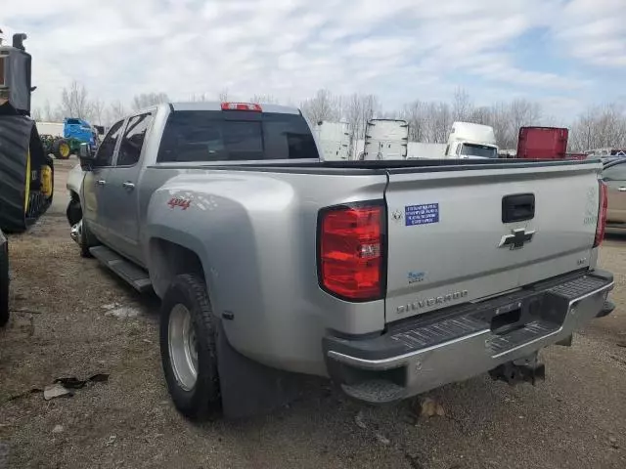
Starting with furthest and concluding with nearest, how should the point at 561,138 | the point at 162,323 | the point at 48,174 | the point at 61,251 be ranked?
the point at 561,138 → the point at 48,174 → the point at 61,251 → the point at 162,323

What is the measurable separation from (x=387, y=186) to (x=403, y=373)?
0.79 m

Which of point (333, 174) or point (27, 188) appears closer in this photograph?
point (333, 174)

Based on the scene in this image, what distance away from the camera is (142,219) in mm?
4336

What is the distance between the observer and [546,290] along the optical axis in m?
2.97

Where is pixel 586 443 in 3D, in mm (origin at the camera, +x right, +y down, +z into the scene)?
(1548, 1182, 3000)

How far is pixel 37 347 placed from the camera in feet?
13.5

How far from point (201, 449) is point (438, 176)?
6.22 ft

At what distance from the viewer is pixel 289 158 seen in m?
5.09

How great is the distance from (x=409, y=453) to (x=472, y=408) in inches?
27.7

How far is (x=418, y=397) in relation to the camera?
3273 millimetres

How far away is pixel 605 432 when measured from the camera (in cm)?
312

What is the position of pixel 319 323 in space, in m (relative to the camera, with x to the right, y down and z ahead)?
(0.03, 0.39, 2.32)

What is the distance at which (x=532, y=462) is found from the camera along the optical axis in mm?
2809

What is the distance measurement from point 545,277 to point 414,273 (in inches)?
45.3

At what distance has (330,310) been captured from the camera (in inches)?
89.2

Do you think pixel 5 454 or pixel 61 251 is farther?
pixel 61 251

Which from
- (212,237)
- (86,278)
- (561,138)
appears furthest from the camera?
(561,138)

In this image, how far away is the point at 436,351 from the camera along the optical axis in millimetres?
2236

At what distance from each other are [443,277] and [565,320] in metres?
0.93

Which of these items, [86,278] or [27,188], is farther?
[27,188]

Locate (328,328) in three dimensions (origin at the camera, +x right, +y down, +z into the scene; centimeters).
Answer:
(7, 41, 230)

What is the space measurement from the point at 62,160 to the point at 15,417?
106 feet
